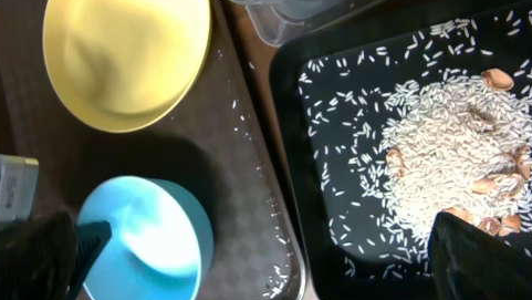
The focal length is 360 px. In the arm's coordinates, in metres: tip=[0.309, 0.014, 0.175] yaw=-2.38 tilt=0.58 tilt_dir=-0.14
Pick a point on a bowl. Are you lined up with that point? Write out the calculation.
Bowl: at (146, 245)
Where the gripper would land: (342, 164)
Offset right in the image ≈ -0.169 m
Offset up in the image ≈ -0.080 m
Image right, in the arm's axes = (cos(yaw), sin(yaw)) = (cos(-2.38), sin(-2.38)) = (-0.724, -0.690)
Image up, in the arm's axes = (-sin(yaw), cos(yaw)) = (0.690, -0.724)
Move = offset right · image right + offset up · image up = -0.169 · (-0.724, -0.690) + (-0.080) · (0.690, -0.724) = (0.067, 0.175) m
Goal = tip + move = (0.309, 0.014) + (0.067, 0.175) = (0.376, 0.189) m
Distance to move = √(0.067² + 0.175²) = 0.187 m
Lined up (within 0.02 m)? 0.187 ≥ 0.02, so no
